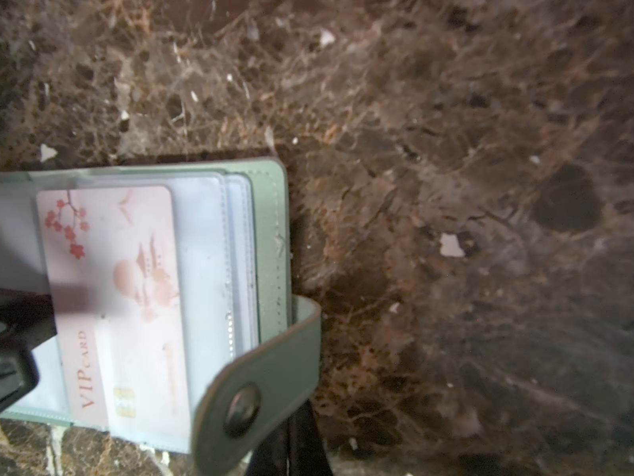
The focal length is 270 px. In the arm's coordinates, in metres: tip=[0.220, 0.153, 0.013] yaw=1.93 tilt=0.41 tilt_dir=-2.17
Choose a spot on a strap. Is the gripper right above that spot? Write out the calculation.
Strap: pixel (262, 383)
Where the gripper would land: (286, 391)
Error right in the image ≈ 0.003 m
Error up in the image ≈ 0.026 m
Image right, in the arm's axes = (cos(yaw), sin(yaw)) = (cos(1.93), sin(1.93)) = (-0.352, 0.936)
Image up, in the arm's axes = (-sin(yaw), cos(yaw)) = (-0.936, -0.352)
Move = error right × image right + error up × image up = 0.003 × (-0.352, 0.936) + 0.026 × (-0.936, -0.352) = (-0.025, -0.006) m
Target = tip + move = (0.220, 0.153) + (-0.025, -0.006) = (0.195, 0.147) m
Length of the move = √((-0.025)² + (-0.006)²) = 0.026 m
Lined up (within 0.02 m)? 0.026 ≥ 0.02, so no
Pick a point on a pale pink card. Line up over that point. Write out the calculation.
Pale pink card: pixel (113, 287)
Where the gripper would land: (286, 391)
Error right in the image ≈ -0.060 m
Error up in the image ≈ 0.036 m
Image right, in the arm's axes = (cos(yaw), sin(yaw)) = (cos(1.93), sin(1.93)) = (-0.352, 0.936)
Image up, in the arm's axes = (-sin(yaw), cos(yaw)) = (-0.936, -0.352)
Move = error right × image right + error up × image up = -0.060 × (-0.352, 0.936) + 0.036 × (-0.936, -0.352) = (-0.013, -0.069) m
Target = tip + move = (0.220, 0.153) + (-0.013, -0.069) = (0.207, 0.084) m
Length of the move = √((-0.013)² + (-0.069)²) = 0.070 m
Lined up already (within 0.02 m)? 0.070 ≥ 0.02, so no
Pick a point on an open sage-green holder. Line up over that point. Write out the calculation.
Open sage-green holder: pixel (271, 215)
Where the gripper would land: (286, 391)
Error right in the image ≈ -0.003 m
Error up in the image ≈ 0.061 m
Image right, in the arm's axes = (cos(yaw), sin(yaw)) = (cos(1.93), sin(1.93)) = (-0.352, 0.936)
Image up, in the arm's axes = (-sin(yaw), cos(yaw)) = (-0.936, -0.352)
Move = error right × image right + error up × image up = -0.003 × (-0.352, 0.936) + 0.061 × (-0.936, -0.352) = (-0.056, -0.024) m
Target = tip + move = (0.220, 0.153) + (-0.056, -0.024) = (0.164, 0.129) m
Length of the move = √((-0.056)² + (-0.024)²) = 0.061 m
Lined up already (within 0.02 m)? 0.061 ≥ 0.02, so no
